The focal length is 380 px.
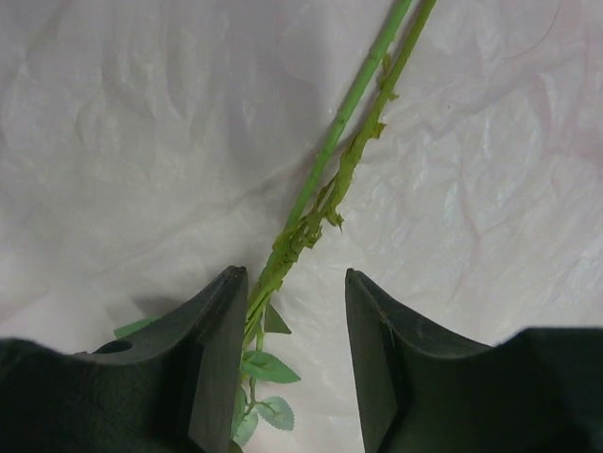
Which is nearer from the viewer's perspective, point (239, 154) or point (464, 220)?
point (239, 154)

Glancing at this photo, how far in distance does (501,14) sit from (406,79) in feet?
0.142

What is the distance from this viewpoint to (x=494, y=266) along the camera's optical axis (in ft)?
0.685

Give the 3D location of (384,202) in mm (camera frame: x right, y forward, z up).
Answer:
(40, 181, 12)

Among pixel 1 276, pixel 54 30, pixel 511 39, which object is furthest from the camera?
pixel 1 276

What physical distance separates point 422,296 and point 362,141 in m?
0.103

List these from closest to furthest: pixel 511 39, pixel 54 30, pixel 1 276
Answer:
pixel 54 30 < pixel 511 39 < pixel 1 276

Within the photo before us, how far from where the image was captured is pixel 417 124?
0.163 m

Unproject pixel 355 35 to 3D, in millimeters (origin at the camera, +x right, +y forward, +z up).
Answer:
(20, 143, 73)

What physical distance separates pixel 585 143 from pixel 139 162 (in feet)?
0.673

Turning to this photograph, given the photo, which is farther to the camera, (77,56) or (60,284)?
(60,284)

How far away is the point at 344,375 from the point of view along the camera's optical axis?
0.240 m

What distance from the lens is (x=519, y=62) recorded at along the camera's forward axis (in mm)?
157

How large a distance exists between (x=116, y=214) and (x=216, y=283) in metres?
0.076

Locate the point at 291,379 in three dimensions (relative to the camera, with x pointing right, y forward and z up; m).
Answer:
(-0.005, 0.189, -0.077)

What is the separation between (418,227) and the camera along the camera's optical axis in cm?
19.1

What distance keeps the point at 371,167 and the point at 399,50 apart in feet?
0.162

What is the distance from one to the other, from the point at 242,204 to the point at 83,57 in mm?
82

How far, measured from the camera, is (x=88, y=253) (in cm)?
17.5

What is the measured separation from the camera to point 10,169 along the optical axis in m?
0.150

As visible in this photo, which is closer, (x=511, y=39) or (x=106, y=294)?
(x=511, y=39)

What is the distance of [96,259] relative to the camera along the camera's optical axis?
0.177 meters

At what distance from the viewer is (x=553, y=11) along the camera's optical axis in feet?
0.489
